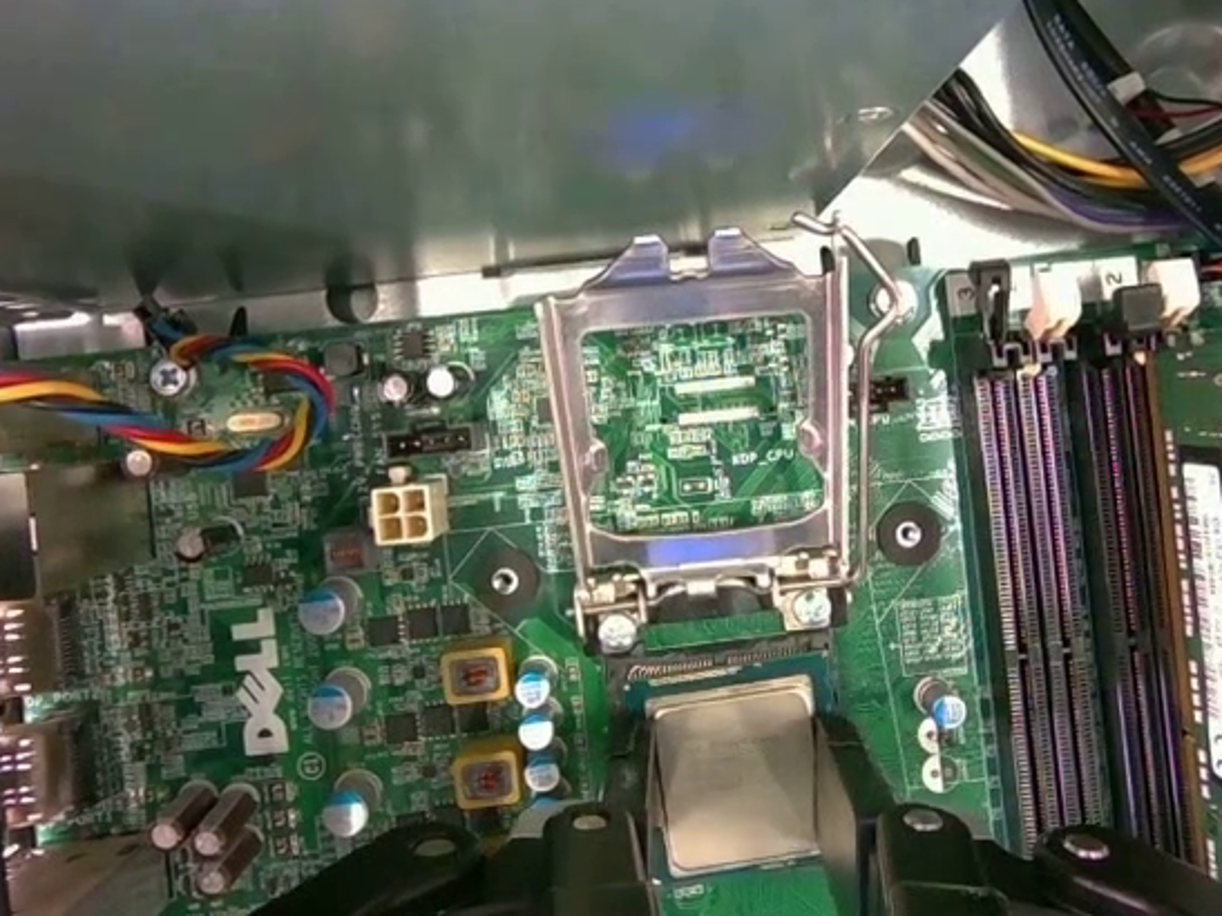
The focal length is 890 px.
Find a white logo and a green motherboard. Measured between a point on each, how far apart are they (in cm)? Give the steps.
White logo: pixel (264, 731), depth ≈ 16.0 cm
Green motherboard: pixel (930, 664), depth ≈ 16.6 cm
Offset in the image plane ≈ 12.3 cm
Depth offset = 16.6 - 16.0 = 0.6 cm
Straight-line distance = √(offset in the image plane² + depth offset²) = √(12.3² + 0.6²) = 12.3 cm
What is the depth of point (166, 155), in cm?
8.3
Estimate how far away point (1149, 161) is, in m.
0.15
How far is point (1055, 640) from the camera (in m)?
0.16
